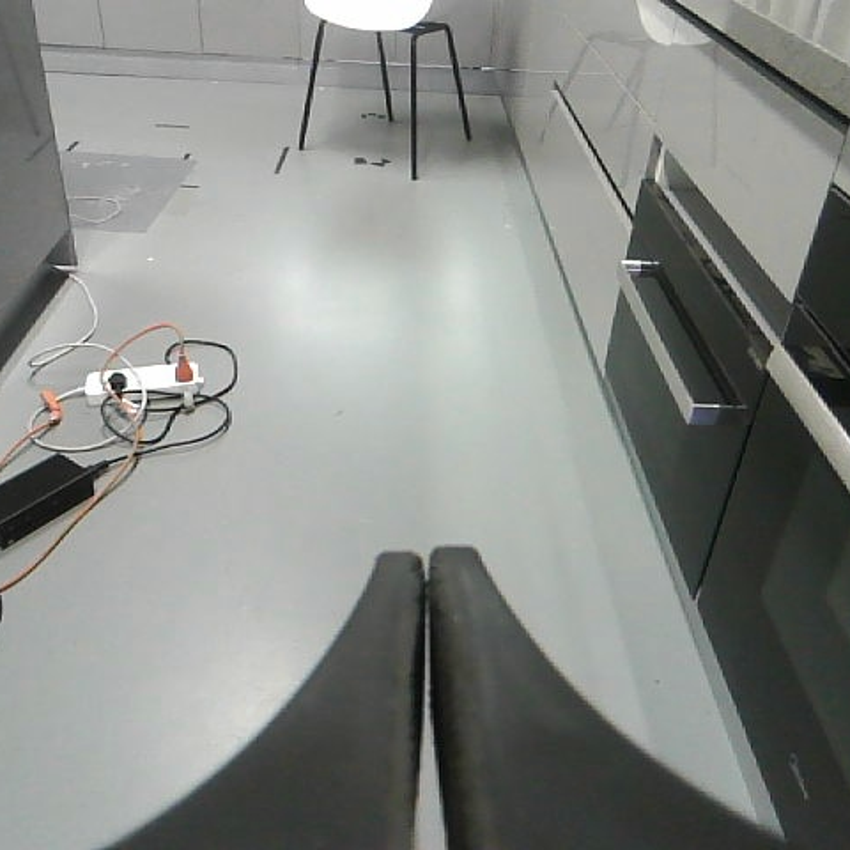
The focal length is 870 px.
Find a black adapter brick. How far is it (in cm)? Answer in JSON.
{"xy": [45, 491], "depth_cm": 141.3}
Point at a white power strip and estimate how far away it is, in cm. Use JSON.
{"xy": [158, 379], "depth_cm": 173.2}
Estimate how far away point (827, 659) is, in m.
0.858
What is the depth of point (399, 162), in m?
3.022
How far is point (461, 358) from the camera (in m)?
1.951
